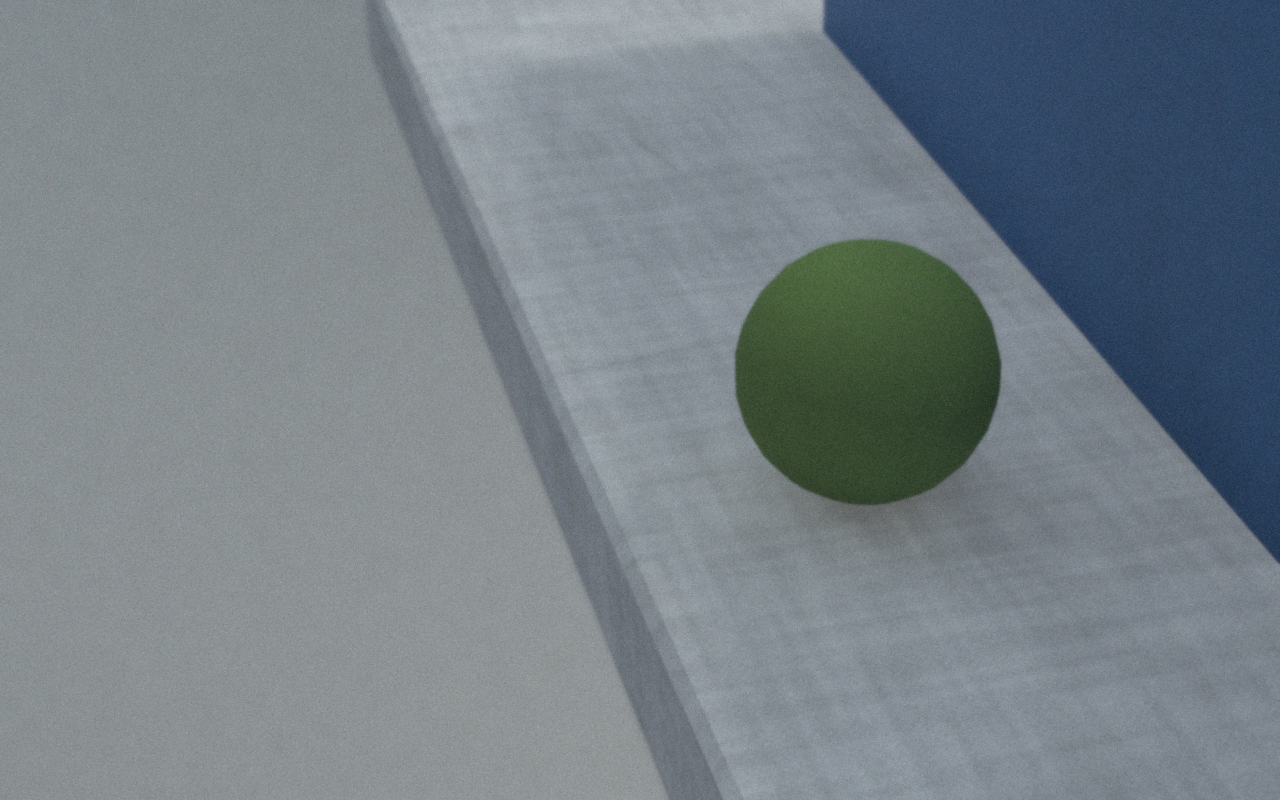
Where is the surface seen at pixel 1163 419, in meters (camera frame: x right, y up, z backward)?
(0.090, -0.003, -0.359)

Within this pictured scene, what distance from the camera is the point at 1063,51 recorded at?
383 millimetres

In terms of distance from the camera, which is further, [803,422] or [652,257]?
[652,257]

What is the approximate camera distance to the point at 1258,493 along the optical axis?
32.7cm

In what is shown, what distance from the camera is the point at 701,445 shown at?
36.1 cm

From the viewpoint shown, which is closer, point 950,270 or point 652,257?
point 950,270

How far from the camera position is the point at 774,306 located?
32.6 centimetres

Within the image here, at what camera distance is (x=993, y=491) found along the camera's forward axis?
34.4 cm

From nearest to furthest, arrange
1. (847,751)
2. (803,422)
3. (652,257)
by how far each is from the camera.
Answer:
(847,751) → (803,422) → (652,257)

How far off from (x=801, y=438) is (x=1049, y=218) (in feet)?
0.339

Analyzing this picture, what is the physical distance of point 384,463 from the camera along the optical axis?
86.84 inches

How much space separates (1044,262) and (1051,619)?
11.3 cm

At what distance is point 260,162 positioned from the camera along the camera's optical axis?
294.7 centimetres

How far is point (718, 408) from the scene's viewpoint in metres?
0.372

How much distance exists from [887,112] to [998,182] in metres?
0.072

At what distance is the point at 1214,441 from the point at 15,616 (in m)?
1.790

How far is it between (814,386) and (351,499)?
1858 millimetres

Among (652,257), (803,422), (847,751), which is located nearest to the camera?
(847,751)

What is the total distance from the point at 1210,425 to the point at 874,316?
6.4 centimetres

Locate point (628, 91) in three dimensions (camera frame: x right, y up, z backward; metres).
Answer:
(-0.003, 0.076, -0.511)

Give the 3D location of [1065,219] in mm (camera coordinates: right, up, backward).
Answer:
(80, 34, -393)

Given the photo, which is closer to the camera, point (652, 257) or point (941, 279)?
point (941, 279)

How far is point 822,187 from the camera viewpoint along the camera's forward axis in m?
0.456
